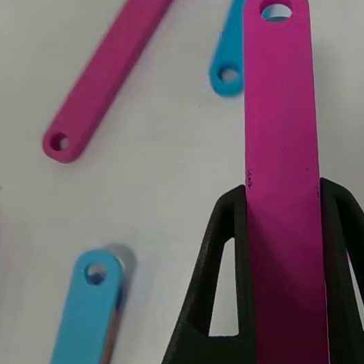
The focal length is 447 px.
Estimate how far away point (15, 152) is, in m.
0.212
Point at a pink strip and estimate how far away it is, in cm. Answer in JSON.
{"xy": [280, 102], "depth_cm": 12.7}
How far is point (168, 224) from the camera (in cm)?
19.3
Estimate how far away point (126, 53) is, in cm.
20.5
